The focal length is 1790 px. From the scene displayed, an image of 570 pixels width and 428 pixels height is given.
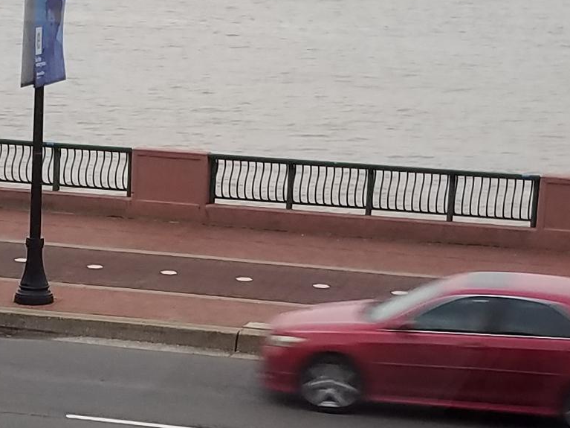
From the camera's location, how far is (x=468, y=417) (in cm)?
1731

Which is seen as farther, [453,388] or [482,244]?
[482,244]

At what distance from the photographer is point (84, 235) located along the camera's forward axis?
25.4m

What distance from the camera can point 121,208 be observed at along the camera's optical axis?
87.8 feet

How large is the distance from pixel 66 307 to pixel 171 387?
3.31 m

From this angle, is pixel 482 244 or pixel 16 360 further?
pixel 482 244

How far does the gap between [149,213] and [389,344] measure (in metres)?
10.1

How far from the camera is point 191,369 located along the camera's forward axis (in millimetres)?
18708

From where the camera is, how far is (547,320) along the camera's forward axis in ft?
55.5

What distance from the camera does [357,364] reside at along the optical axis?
17.1 m

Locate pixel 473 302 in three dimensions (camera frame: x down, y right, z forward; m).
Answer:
(0.84, 1.77, 17.09)

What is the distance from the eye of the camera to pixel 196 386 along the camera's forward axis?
17.9m

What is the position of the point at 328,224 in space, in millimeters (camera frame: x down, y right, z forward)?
(154, 617, 26163)

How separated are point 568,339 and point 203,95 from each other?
5458 cm

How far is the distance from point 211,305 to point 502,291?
5.07 m

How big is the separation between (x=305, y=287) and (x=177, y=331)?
3.17 m

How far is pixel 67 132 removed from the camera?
59.9m

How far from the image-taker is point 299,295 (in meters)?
22.1

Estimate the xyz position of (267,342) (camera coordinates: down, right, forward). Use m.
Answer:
(1.25, -0.17, 17.47)

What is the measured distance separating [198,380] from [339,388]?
1.78 m
